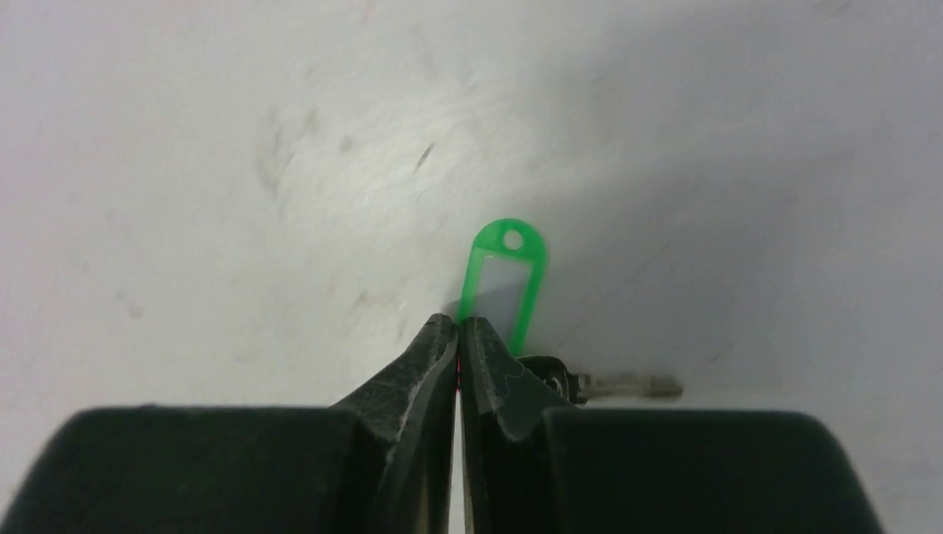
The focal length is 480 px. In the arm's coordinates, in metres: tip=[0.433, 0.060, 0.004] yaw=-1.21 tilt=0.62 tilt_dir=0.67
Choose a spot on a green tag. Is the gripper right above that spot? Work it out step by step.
Green tag: pixel (508, 239)
Going straight down, the gripper lands at: (458, 325)
Gap right in the image: about 0.015 m
Gap up in the image: about 0.028 m
Image right, in the arm's axes = (cos(yaw), sin(yaw)) = (cos(-1.21), sin(-1.21)) = (0.353, -0.936)
Image up, in the arm's axes = (-sin(yaw), cos(yaw)) = (0.936, 0.353)
Move = gap right * image right + gap up * image up = 0.015 * (0.353, -0.936) + 0.028 * (0.936, 0.353) = (0.032, -0.004) m
Target = tip + move = (0.433, 0.060) + (0.032, -0.004) = (0.465, 0.056) m
Length of the move = sqrt(0.032^2 + (-0.004)^2) = 0.032 m
Lined up (within 0.02 m)? 0.032 >= 0.02, so no
